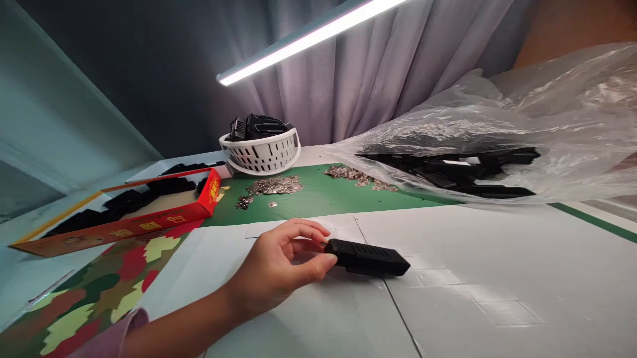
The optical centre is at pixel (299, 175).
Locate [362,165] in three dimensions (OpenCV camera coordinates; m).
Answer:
(0.123, -0.026, 0.302)

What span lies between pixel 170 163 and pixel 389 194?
1.964 ft

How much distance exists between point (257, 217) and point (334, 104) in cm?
45.2

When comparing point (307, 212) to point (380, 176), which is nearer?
point (307, 212)

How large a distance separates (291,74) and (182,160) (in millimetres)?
451

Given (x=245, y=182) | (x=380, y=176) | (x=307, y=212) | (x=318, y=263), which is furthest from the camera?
(x=245, y=182)

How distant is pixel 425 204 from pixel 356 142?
202mm

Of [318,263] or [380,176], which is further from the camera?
[380,176]

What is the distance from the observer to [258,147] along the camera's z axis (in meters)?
0.318

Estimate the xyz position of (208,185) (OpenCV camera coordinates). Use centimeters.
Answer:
(-17.2, 2.6, 29.4)

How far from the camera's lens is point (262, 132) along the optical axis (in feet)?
1.000

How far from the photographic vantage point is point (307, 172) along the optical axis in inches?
14.37

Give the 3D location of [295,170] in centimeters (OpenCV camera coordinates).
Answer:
(-1.0, -1.9, 38.7)

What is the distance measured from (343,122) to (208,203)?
0.460m

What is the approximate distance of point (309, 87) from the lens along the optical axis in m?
0.402

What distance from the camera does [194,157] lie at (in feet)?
1.623

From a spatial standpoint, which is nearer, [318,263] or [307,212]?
[318,263]

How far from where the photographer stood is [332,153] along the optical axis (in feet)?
1.093

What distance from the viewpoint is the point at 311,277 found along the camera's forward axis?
0.112m

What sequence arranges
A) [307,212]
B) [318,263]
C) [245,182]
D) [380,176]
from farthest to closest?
1. [245,182]
2. [380,176]
3. [307,212]
4. [318,263]

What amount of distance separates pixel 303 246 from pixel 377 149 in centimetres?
27.0

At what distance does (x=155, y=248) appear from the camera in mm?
217

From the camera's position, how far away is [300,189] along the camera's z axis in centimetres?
30.5
